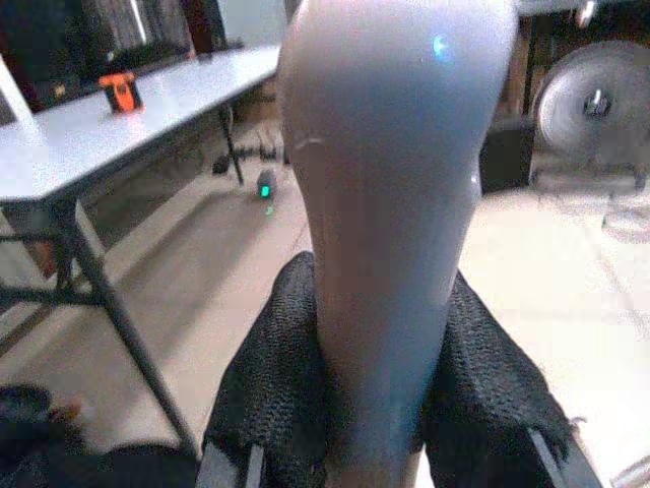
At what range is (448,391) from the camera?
0.062 m

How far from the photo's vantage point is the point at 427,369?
0.202 feet

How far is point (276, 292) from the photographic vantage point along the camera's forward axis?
0.244 feet

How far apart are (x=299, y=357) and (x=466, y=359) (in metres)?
0.025

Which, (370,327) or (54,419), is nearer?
(370,327)

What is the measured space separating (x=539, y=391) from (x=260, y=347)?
0.133 ft

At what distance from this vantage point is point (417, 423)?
0.219 feet

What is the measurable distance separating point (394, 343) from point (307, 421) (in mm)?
16

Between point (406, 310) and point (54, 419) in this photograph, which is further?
point (54, 419)

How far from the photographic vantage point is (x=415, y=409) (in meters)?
0.065

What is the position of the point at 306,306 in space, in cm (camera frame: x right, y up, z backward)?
(-0.4, -1.0, -6.9)

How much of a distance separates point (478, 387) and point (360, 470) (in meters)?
0.027

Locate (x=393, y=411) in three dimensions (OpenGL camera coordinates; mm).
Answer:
(10, -25, -63)

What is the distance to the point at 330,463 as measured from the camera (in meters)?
0.072

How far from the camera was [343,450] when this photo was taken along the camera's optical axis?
6.9 centimetres

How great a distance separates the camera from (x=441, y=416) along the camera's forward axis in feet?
0.210

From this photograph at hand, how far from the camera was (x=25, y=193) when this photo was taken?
517mm

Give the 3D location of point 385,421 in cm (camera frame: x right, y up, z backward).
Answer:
(0.9, -2.7, -6.4)
